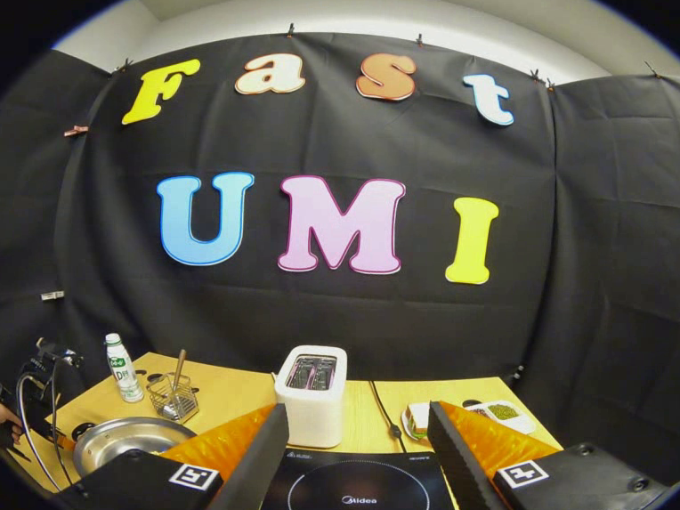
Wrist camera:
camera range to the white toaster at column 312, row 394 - 44 centimetres
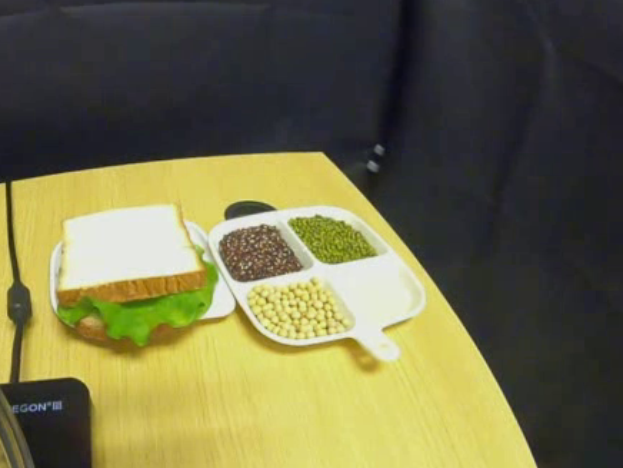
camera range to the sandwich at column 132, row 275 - 30 centimetres
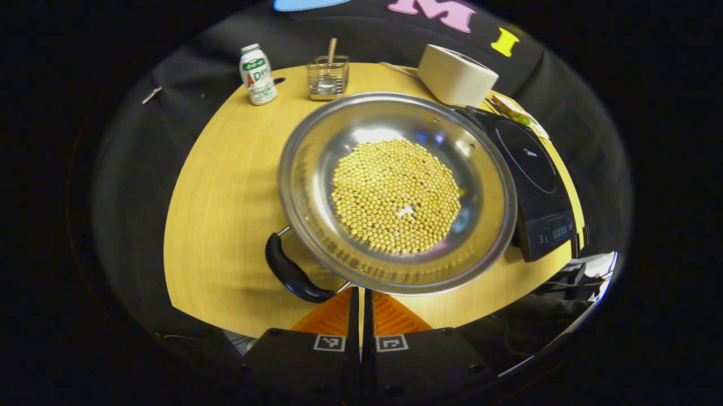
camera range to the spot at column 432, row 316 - 18 centimetres
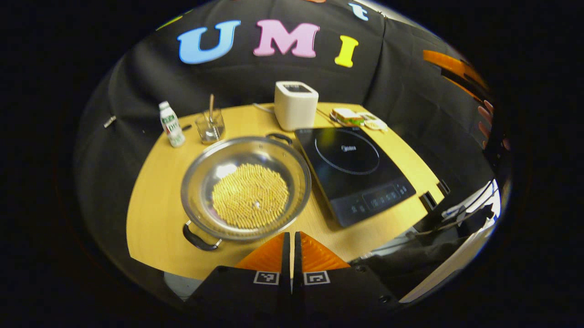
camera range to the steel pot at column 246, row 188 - 32 centimetres
